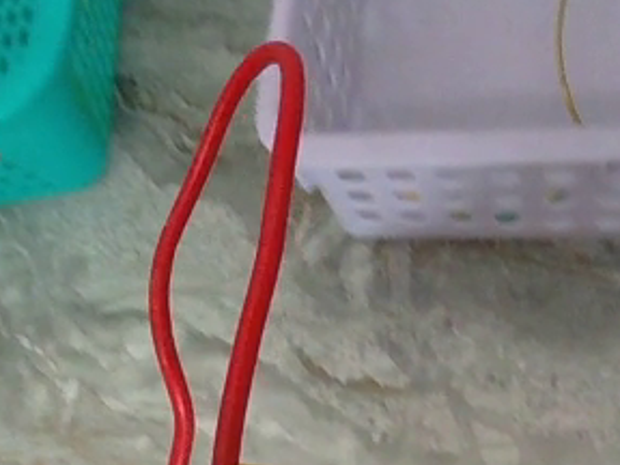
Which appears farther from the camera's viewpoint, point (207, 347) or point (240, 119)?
point (240, 119)

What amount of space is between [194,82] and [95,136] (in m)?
0.057

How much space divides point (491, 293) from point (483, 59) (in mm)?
95

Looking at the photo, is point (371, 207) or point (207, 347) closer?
point (371, 207)

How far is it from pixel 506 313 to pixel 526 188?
0.178ft

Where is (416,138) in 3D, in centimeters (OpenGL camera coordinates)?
(2.8, 2.5, -22.8)

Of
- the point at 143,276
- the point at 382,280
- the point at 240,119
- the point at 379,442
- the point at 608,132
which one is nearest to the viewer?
the point at 608,132

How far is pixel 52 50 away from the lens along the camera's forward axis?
0.793ft

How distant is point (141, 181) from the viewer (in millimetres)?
345

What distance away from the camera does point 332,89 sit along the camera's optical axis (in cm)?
30.1

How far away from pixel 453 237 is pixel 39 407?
164 mm

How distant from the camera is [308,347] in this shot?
29.8 cm

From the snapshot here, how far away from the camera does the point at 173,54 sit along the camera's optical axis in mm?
371

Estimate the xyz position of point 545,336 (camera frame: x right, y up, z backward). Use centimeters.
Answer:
(7.5, -3.3, -28.2)

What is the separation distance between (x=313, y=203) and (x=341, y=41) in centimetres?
6.1

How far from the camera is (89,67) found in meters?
0.314

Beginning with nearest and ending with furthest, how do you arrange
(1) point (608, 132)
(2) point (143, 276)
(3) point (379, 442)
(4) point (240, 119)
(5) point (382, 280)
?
1. (1) point (608, 132)
2. (3) point (379, 442)
3. (5) point (382, 280)
4. (2) point (143, 276)
5. (4) point (240, 119)

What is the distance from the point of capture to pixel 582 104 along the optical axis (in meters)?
0.312

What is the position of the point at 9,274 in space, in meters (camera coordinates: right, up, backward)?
(-0.125, -0.018, -0.339)

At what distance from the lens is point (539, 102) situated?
0.316 m

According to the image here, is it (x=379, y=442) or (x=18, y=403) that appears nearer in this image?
(x=379, y=442)

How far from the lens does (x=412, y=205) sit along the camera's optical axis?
0.273 m

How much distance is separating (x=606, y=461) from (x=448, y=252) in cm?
8.3
